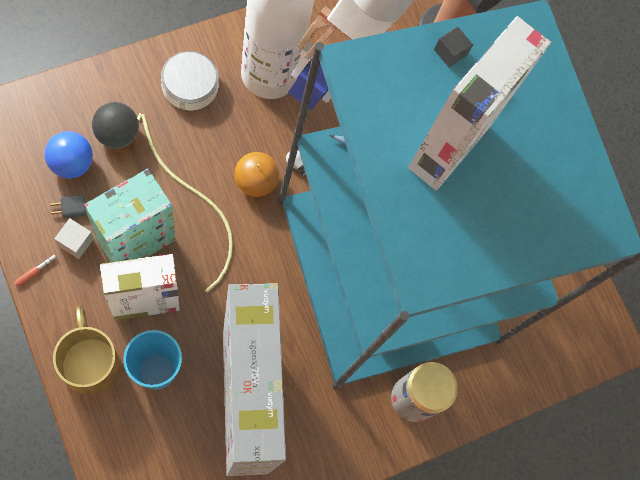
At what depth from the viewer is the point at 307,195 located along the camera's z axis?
139.3 cm

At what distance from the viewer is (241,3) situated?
2.250m

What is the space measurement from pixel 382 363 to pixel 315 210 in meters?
0.243

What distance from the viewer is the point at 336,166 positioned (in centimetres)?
116.3

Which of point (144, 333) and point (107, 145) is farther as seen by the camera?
point (107, 145)

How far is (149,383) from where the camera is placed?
1.302 metres

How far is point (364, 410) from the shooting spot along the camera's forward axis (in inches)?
52.38

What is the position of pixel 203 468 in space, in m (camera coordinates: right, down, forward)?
(-0.158, 0.309, 1.282)

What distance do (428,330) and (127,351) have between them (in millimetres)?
387

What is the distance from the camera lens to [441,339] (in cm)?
135.5

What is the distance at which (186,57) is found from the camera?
1.414 m

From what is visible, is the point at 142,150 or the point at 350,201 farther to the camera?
the point at 142,150

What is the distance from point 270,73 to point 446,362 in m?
0.487

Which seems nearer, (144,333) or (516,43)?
(516,43)

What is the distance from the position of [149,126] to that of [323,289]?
14.09 inches

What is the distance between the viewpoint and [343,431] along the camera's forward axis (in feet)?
4.326

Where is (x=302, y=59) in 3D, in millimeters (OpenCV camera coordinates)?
(-23, -239, 1256)

